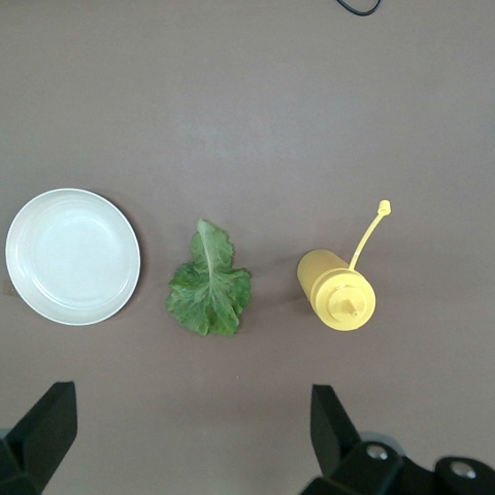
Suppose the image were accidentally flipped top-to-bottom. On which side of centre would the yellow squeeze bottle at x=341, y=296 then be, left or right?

Right

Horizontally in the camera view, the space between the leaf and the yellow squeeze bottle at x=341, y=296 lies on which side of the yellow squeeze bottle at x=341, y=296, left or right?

Left

